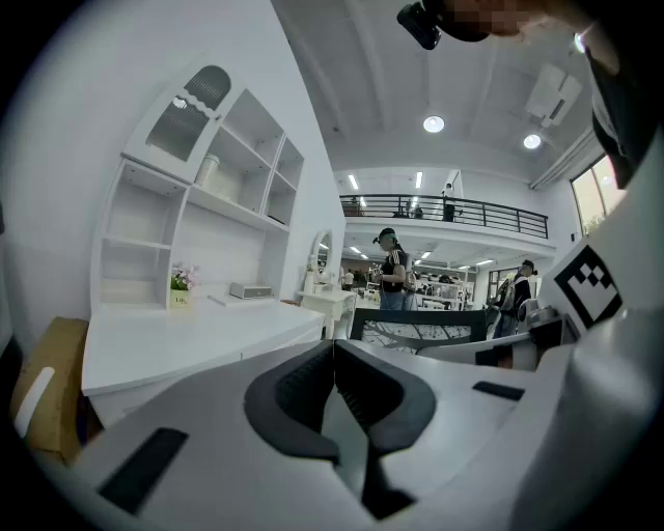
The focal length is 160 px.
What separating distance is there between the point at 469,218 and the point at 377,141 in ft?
11.735

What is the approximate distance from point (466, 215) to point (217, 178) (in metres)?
5.485

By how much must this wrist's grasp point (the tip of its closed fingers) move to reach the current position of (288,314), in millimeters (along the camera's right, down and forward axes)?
(-236, 217, 700)

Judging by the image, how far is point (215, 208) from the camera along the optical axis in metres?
0.712

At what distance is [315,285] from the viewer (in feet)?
5.644

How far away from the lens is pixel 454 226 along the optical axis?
3.532 m

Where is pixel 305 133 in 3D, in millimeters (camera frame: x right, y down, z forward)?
(-276, -1431, 1393)

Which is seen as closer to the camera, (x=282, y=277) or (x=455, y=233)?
(x=282, y=277)

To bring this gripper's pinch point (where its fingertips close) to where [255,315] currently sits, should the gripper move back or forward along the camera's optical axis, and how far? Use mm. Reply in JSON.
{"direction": "forward", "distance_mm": 576}

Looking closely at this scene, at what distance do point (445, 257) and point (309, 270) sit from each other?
500.1 cm

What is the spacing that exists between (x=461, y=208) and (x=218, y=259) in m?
5.512

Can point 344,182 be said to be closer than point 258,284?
No

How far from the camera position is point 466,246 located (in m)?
4.143

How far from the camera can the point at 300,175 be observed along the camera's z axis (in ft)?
3.579

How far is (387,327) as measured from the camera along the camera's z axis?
17.3cm

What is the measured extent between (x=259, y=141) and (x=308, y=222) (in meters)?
0.961

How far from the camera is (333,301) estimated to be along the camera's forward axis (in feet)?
4.917

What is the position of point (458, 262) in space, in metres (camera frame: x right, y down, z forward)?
(4.322, -0.070, 4.487)

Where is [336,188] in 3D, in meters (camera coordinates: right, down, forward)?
(0.090, -1.243, 2.380)

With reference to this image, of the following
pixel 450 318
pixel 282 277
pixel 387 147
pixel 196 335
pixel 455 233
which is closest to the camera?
pixel 450 318

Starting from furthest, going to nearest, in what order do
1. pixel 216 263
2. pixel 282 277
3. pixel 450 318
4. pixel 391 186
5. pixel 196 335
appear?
pixel 391 186, pixel 282 277, pixel 216 263, pixel 196 335, pixel 450 318

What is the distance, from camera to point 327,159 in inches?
77.27

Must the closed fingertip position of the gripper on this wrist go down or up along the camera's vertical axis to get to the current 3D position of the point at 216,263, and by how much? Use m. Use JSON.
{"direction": "up", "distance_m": 0.059}

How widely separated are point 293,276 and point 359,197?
4130mm

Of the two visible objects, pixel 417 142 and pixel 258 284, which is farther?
pixel 417 142

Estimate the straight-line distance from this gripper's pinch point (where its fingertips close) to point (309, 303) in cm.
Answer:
153.1

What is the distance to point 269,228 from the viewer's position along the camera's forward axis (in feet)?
3.429
